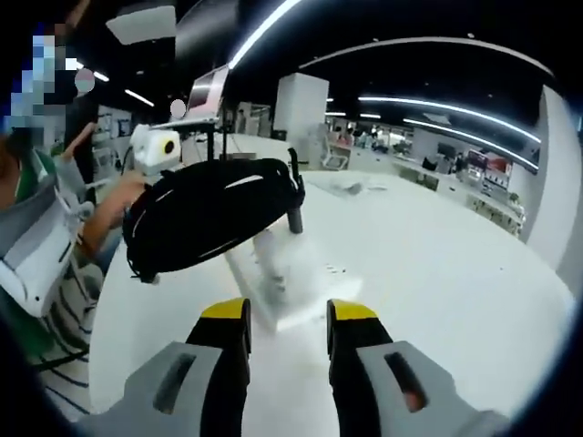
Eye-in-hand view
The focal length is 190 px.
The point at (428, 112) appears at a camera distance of 3.12 meters.
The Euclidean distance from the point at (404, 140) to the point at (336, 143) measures 2.08 meters.
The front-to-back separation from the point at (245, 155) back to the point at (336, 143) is 1.30 meters.
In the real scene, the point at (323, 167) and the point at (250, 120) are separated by 2.90 meters, point to point.
